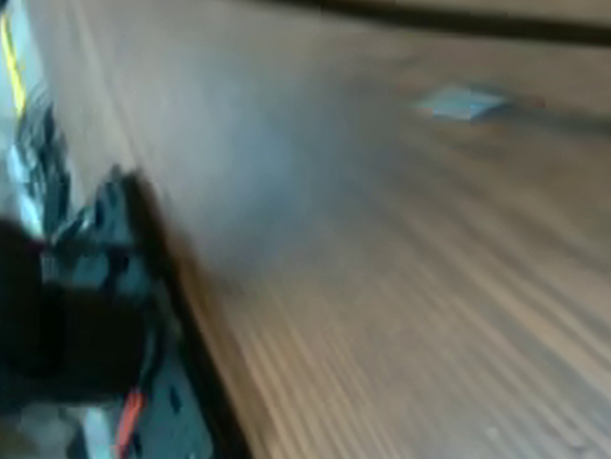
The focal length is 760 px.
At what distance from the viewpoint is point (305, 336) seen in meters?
0.394

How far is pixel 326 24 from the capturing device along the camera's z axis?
440 millimetres

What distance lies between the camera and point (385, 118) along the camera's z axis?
387 millimetres

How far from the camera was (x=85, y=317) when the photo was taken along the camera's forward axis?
41.1 centimetres

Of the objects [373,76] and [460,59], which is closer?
[460,59]

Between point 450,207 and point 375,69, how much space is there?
9.9 cm

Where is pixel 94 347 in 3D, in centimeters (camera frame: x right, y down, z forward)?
(-11.4, 6.4, 41.2)

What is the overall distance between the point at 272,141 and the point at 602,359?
0.783 feet

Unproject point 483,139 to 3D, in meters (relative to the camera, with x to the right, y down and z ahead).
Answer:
(0.080, -0.040, 0.339)

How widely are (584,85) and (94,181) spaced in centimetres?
41.2

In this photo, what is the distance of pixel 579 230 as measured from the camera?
0.296 metres

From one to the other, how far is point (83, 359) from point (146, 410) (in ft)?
0.176

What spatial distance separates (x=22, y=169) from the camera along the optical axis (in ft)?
9.023

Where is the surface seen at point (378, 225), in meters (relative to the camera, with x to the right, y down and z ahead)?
(0.036, -0.002, 0.374)

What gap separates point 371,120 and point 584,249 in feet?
0.465

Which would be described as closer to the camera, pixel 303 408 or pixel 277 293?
pixel 303 408

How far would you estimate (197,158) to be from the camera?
1.660 feet

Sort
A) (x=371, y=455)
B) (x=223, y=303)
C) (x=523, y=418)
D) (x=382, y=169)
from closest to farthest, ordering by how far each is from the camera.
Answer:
(x=523, y=418)
(x=371, y=455)
(x=382, y=169)
(x=223, y=303)

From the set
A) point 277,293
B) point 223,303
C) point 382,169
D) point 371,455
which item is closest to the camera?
point 371,455

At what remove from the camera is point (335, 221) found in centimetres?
39.6

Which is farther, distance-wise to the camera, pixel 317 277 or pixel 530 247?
pixel 317 277

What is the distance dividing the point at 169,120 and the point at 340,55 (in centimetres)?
17.0

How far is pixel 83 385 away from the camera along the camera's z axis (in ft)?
1.348
